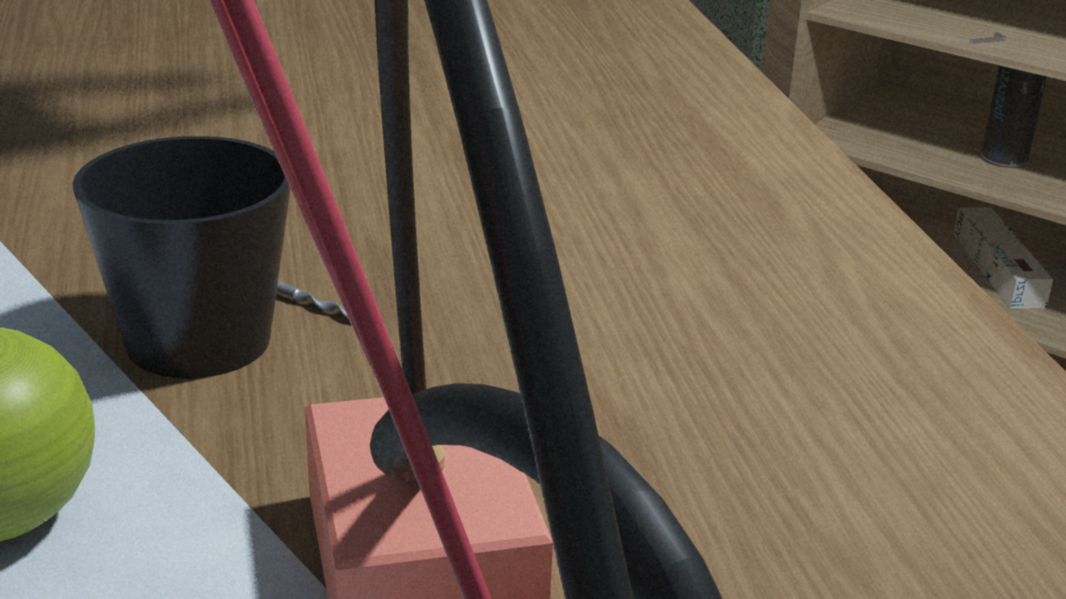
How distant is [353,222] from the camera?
731mm

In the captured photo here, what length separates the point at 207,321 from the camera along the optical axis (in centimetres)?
58.0

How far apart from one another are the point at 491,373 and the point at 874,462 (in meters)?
0.161

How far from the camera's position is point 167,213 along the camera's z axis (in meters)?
0.627

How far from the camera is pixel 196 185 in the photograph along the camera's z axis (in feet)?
2.059

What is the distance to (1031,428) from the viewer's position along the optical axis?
0.585m

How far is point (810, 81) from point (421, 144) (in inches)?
38.21

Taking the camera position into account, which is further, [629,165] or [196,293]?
[629,165]

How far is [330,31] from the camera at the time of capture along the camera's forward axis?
993 mm

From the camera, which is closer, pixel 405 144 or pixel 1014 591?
pixel 405 144

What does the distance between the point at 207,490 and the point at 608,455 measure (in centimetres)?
36.0

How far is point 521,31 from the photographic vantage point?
3.305 ft

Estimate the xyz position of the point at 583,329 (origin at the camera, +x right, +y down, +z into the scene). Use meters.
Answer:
(0.023, 0.013, 0.644)

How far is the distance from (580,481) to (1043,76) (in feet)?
5.155

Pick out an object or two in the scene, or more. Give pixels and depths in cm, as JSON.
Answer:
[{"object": "cup", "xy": [192, 267], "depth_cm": 56.2}]

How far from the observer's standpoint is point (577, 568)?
0.154 m

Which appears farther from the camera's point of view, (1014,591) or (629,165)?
(629,165)

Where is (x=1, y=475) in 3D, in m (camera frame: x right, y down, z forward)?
(-0.171, 0.057, 0.464)
